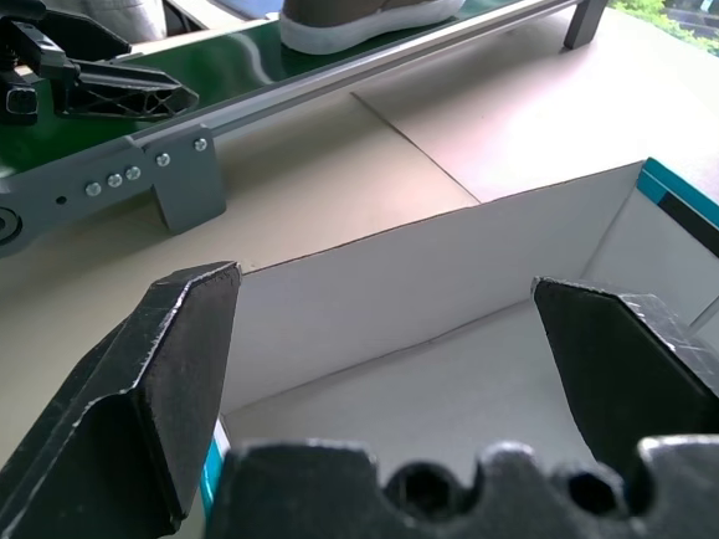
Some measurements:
| sensor-to-point (x=60, y=200) distance | 24.2 centimeters. |
| sensor-to-point (x=114, y=350) distance | 6.3 centimeters. |
| sensor-to-point (x=82, y=143) distance | 24.8 centimeters. |
| sensor-to-point (x=609, y=353) distance | 7.7 centimeters. |
